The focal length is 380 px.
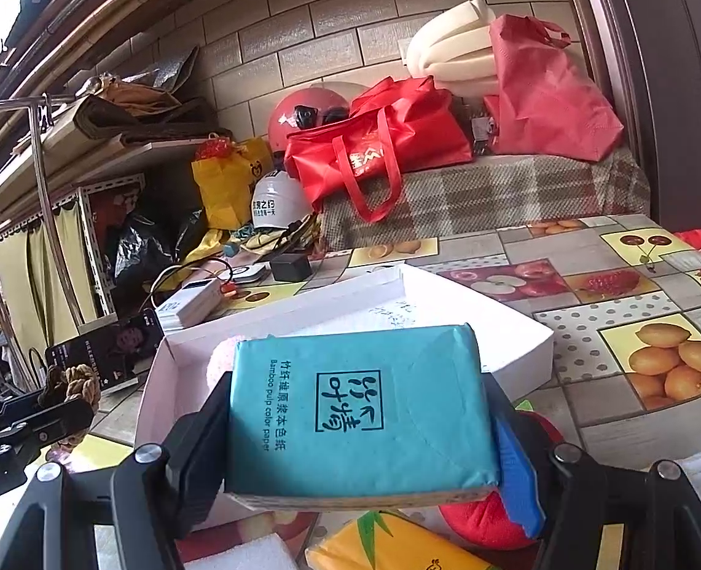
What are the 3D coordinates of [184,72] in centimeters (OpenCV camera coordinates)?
(-57.6, -72.5, 106.7)

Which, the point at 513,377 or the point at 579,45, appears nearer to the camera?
the point at 513,377

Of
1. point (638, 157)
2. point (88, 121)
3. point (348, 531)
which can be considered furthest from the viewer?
point (88, 121)

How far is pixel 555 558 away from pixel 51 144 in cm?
113.0

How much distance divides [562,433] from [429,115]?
2.283ft

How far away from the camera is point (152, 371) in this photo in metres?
0.32

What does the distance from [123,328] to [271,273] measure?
13.90 inches

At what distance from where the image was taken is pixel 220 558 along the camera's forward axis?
0.15m

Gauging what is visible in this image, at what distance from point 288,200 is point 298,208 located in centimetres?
3.6

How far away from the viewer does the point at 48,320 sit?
1200 millimetres

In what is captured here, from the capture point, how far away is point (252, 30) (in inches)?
41.51

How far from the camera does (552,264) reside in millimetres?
462

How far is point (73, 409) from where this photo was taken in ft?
0.53

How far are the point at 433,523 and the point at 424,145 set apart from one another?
2.323 ft

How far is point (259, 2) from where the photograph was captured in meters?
1.01

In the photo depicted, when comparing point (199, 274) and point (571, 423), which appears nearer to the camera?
point (571, 423)

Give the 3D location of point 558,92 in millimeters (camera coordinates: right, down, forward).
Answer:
(410, -380, 597)

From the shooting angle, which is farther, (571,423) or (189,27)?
(189,27)

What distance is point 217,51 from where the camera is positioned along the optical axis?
3.647 ft

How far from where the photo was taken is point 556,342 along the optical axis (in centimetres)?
30.0

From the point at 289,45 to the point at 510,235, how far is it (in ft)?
3.14

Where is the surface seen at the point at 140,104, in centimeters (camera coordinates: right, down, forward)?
(-62.4, -52.7, 90.2)

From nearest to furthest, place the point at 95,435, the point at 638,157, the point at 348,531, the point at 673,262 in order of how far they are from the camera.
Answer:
the point at 348,531, the point at 95,435, the point at 673,262, the point at 638,157
